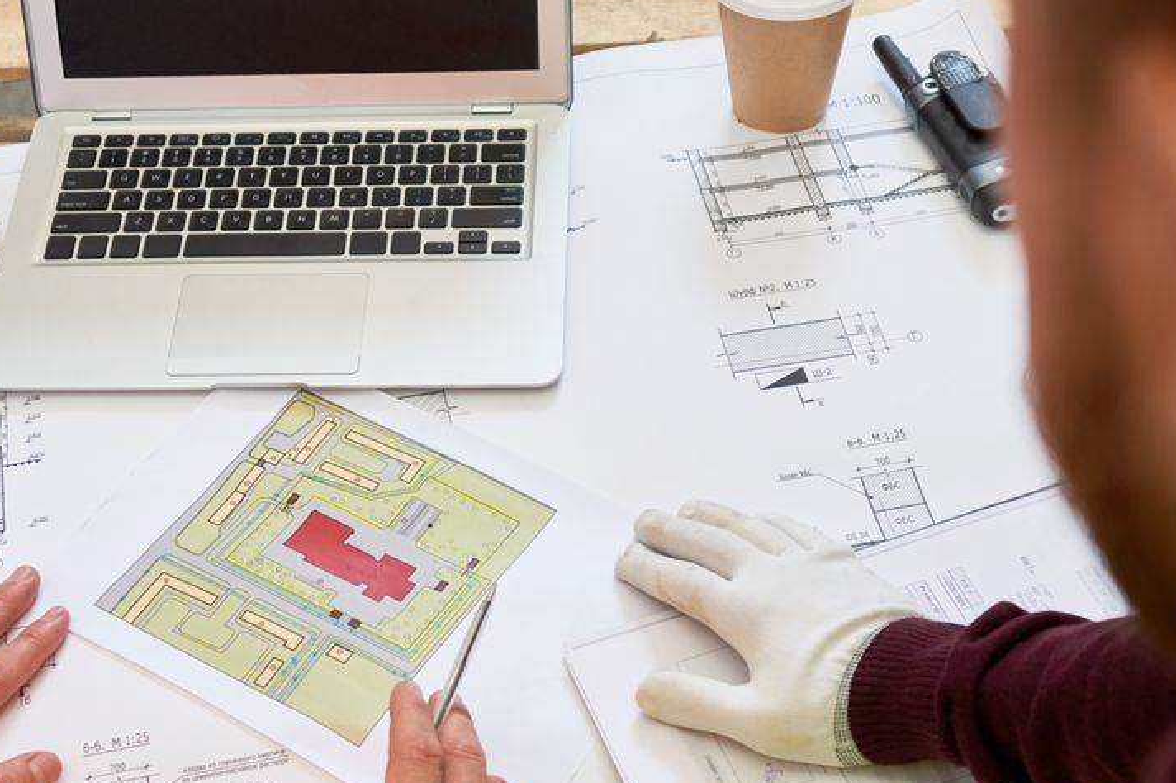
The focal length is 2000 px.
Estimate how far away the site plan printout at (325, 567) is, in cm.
120.0
